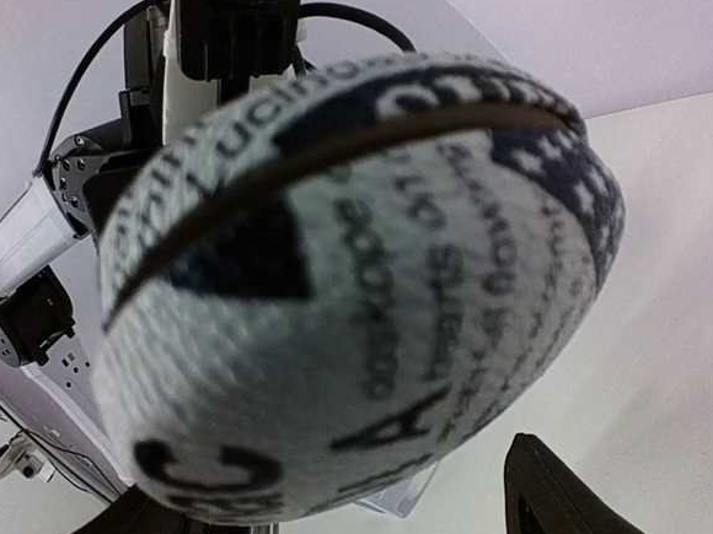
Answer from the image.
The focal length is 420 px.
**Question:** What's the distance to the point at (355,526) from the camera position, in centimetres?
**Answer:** 34.5 cm or so.

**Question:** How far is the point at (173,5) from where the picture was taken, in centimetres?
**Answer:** Roughly 9.4 cm from the viewpoint.

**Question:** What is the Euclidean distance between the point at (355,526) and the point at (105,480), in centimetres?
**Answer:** I'd say 56.7 cm.

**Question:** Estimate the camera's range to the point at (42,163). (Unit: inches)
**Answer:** Maybe 8.5 in.

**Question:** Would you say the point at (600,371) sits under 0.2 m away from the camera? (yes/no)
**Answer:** No

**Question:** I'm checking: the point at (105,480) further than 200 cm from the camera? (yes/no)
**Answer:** No

